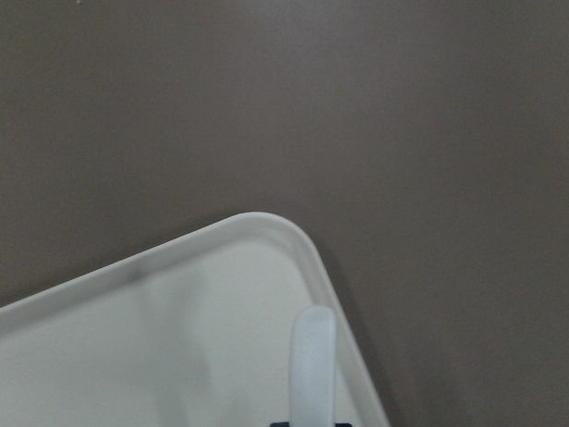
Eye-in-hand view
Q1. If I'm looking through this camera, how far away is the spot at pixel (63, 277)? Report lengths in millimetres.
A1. 214

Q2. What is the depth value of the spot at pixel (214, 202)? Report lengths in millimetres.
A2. 233

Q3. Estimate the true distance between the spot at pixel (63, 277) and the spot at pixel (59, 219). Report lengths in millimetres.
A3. 30

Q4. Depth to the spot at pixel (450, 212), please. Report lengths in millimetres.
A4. 251

